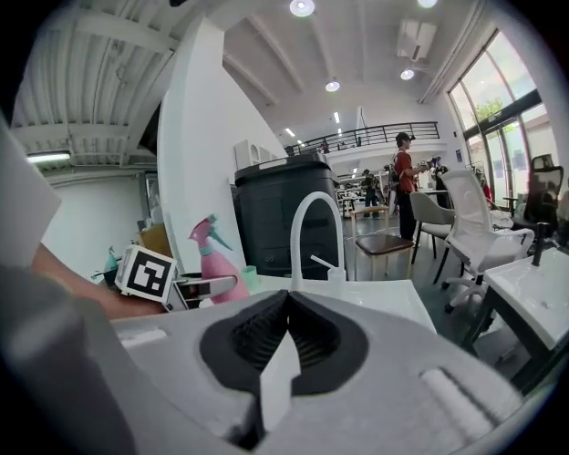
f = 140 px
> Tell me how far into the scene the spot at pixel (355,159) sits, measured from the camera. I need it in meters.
About 4.860 meters.
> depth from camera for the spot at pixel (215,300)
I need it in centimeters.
About 22.3 centimeters.
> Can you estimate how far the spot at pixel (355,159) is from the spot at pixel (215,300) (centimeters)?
About 623.1 centimeters.
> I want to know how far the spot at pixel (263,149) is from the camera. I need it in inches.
About 88.0 inches.
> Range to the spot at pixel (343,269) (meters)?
About 0.396 meters.
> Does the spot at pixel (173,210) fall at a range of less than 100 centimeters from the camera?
Yep.
